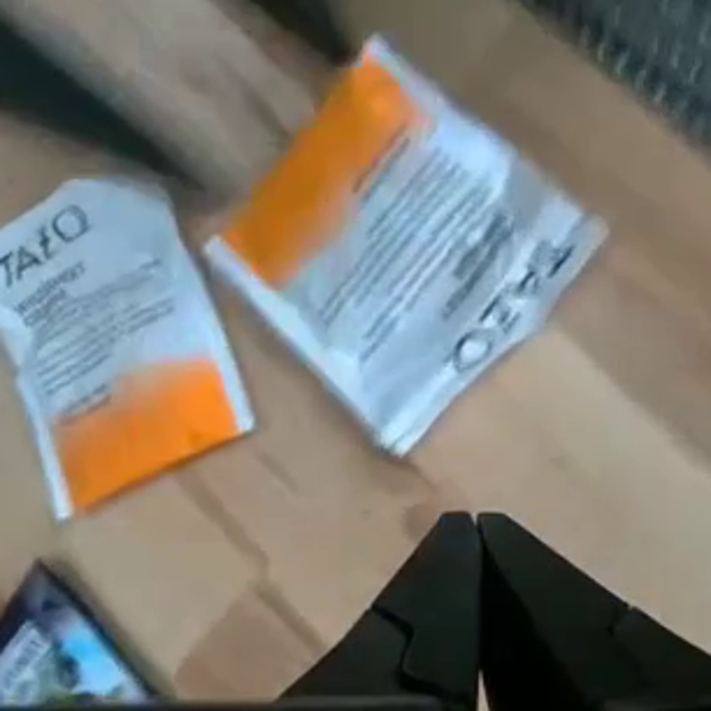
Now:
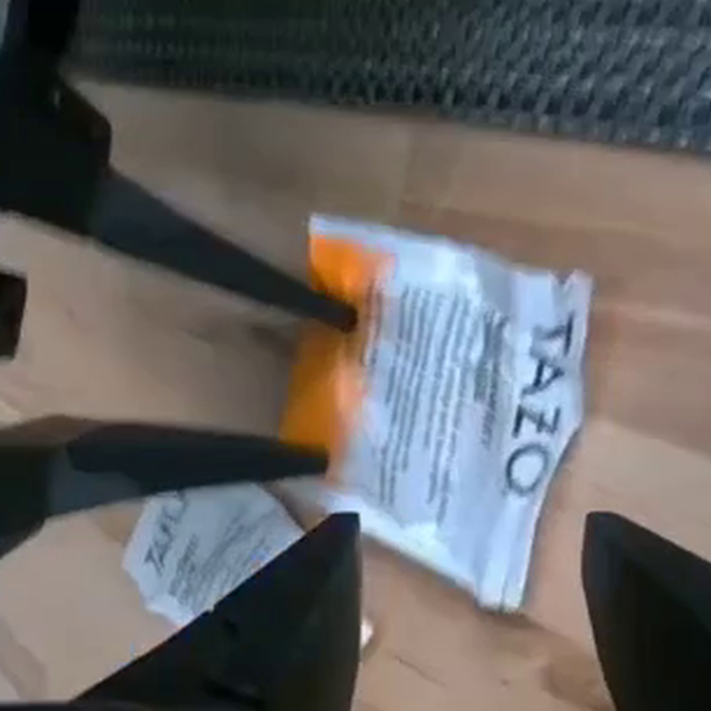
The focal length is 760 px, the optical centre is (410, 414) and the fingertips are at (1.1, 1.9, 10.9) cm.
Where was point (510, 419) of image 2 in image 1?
[481, 305]
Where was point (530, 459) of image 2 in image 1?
[477, 345]
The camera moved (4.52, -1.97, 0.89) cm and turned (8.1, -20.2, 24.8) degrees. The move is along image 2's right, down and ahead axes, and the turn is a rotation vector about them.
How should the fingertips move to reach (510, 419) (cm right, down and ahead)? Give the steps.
In image 1: (481, 305)
Lens distortion: small
Corrected for the turn = (481, 305) rotated by (-8.1, 20.2, -24.8) degrees = (726, 324)
Parallax in x = 726 - 510 = 216 px
Pixels from centre = 726 - 410 = 316 px
Depth = (focal length * move right - pixels from centre * move ahead) / parallax = (760 * 4.52 - 316 * 0.89) / 216 = (3435.2 - 281.24) / 216 = 3153.96 / 216 = 14.6 cm
Right of the camera = (x - centre x) * depth / focal length = (510 - 410) * 14.6 / 760 = 1.9 cm
Down from the camera = (y - centre y) * depth / focal length = (419 - 414) * 14.6 / 760 = 0.1 cm
Offset = (right, down, depth) - fingertips = (1.9, 0.1, 14.6) - (1.1, 1.9, 10.9) = (0.8, -1.8, 3.7) cm
If I closed now, would that point be between the fingertips? no
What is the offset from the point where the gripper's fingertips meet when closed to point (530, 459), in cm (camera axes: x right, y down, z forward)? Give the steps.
In image 1: (477, 345)
Lens distortion: small
Corrected for the turn = (477, 345) rotated by (-8.1, 20.2, -24.8) degrees = (742, 364)
Parallax in x = 742 - 530 = 212 px
Pixels from centre = 742 - 410 = 332 px
Depth = (focal length * move right - pixels from centre * move ahead) / parallax = (760 * 4.52 - 332 * 0.89) / 212 = (3435.2 - 295.48) / 212 = 3139.72 / 212 = 14.8 cm
Right of the camera = (x - centre x) * depth / focal length = (530 - 410) * 14.8 / 760 = 2.3 cm
Down from the camera = (y - centre y) * depth / focal length = (459 - 414) * 14.8 / 760 = 0.9 cm
Offset = (right, down, depth) - fingertips = (2.3, 0.9, 14.8) - (1.1, 1.9, 10.9) = (1.2, -1.0, 3.9) cm
If I closed now, would that point be between the fingertips? no
